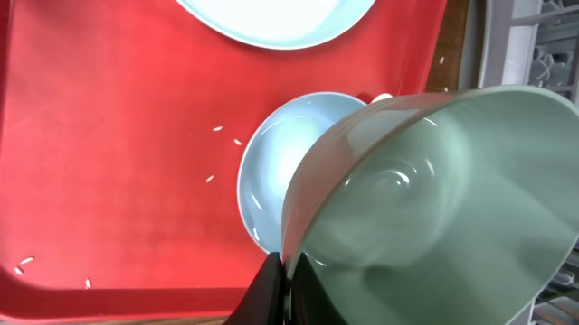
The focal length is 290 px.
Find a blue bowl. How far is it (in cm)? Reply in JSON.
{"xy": [296, 125], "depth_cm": 22.2}
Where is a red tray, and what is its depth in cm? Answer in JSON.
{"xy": [129, 79], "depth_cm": 18.5}
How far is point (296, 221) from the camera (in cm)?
8.5
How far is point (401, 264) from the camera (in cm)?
15.1
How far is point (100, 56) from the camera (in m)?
0.18
